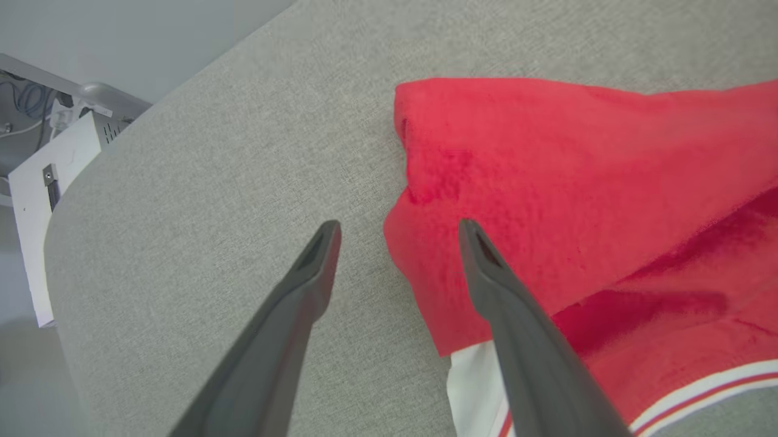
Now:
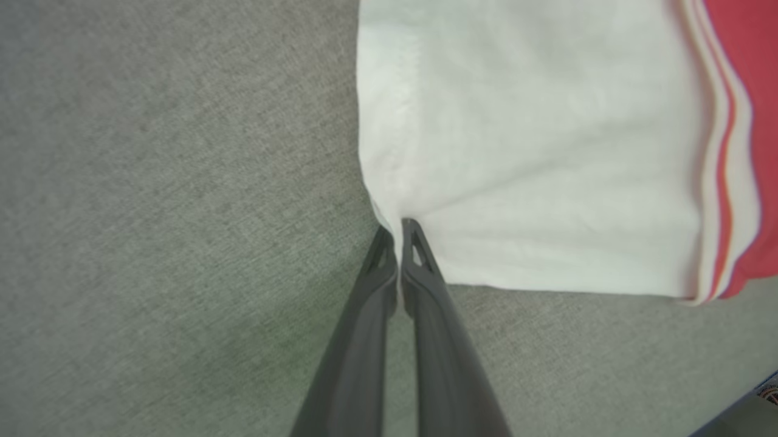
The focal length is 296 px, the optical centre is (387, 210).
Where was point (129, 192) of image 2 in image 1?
[408, 313]
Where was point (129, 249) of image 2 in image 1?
[404, 342]
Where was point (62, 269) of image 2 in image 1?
[367, 348]
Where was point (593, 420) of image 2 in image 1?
out of view
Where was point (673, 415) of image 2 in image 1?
out of view
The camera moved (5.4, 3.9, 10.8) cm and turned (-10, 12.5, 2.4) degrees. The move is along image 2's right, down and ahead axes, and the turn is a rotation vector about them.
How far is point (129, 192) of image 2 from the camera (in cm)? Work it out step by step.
Match in image 1: (408, 313)
Lens distortion: too large to triangulate
Depth ≈ 9.0 cm
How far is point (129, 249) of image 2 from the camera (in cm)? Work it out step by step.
Match in image 1: (404, 342)
Lens distortion: too large to triangulate
Depth ≈ 9.2 cm
